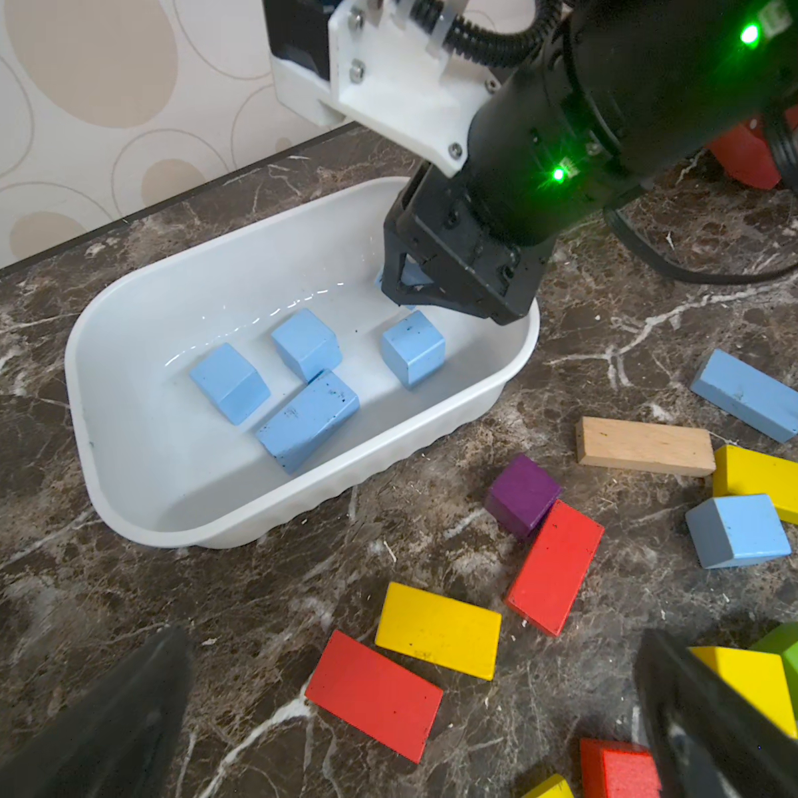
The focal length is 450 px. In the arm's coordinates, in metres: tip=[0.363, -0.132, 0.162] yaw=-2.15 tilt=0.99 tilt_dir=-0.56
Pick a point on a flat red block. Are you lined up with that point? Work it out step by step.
Flat red block: at (374, 693)
Spot straight below the gripper: (423, 662)
Error right in the picture ≈ -0.023 m
Error up in the picture ≈ -0.012 m
Picture right, in the arm's axes = (cos(yaw), sin(yaw)) = (cos(-2.15), sin(-2.15)) = (-0.547, -0.837)
Picture up, in the arm's axes = (-sin(yaw), cos(yaw)) = (0.837, -0.547)
Move = error right × picture right + error up × picture up = -0.023 × (-0.547, -0.837) + (-0.012) × (0.837, -0.547) = (0.003, 0.026) m
Target = tip + move = (0.363, -0.132) + (0.003, 0.026) = (0.366, -0.106) m
Length of the move = √(0.003² + 0.026²) = 0.026 m
Lined up (within 0.02 m)? 0.026 ≥ 0.02, so no
